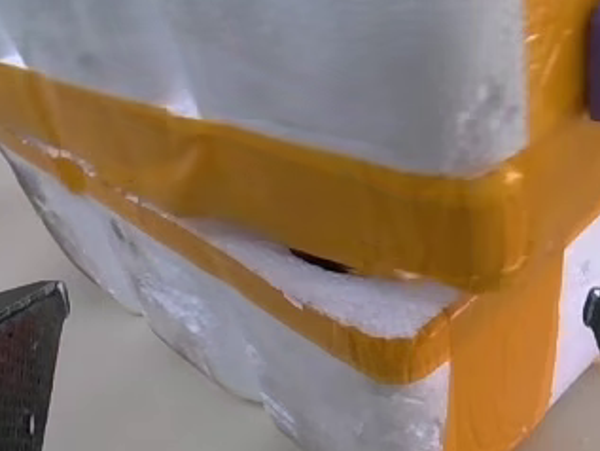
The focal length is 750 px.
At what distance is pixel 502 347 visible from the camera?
0.20m

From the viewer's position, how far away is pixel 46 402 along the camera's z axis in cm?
9.0

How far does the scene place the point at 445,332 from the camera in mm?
174

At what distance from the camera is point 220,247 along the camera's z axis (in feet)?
0.66

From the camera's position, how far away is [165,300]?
26.3 cm

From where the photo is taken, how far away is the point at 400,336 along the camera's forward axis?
169 mm

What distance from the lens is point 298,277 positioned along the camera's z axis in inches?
7.44

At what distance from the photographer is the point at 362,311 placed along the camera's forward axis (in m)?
0.18
